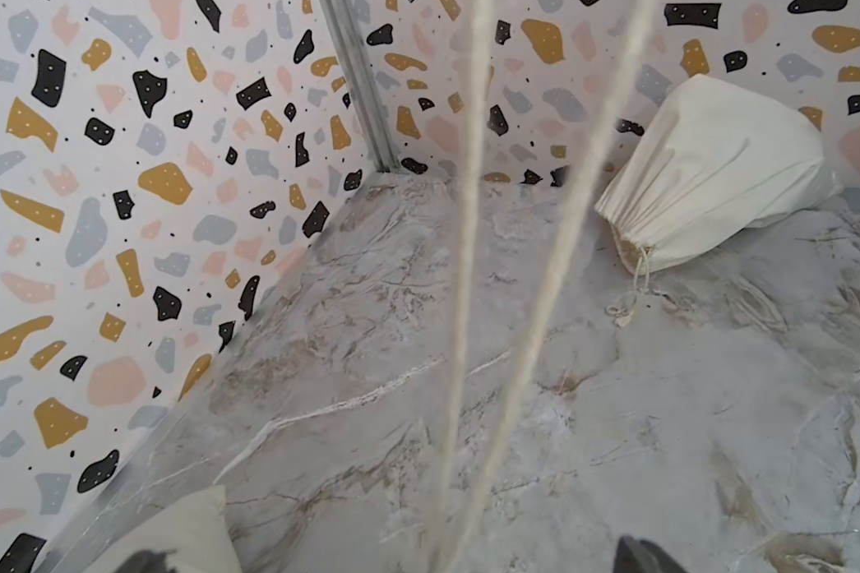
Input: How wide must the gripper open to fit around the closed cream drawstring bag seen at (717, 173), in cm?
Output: 14.4
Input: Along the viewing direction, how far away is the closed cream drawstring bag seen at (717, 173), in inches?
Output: 19.9
